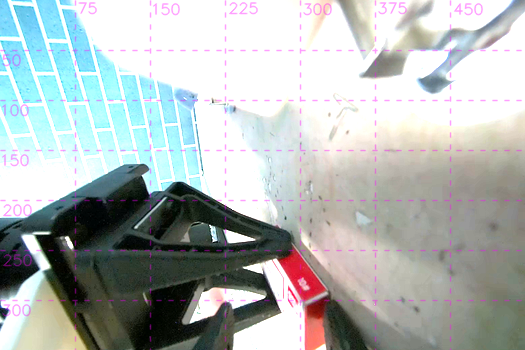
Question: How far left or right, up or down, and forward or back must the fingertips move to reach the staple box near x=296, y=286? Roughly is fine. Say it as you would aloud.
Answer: One centimetre right, then one centimetre up, then one centimetre forward

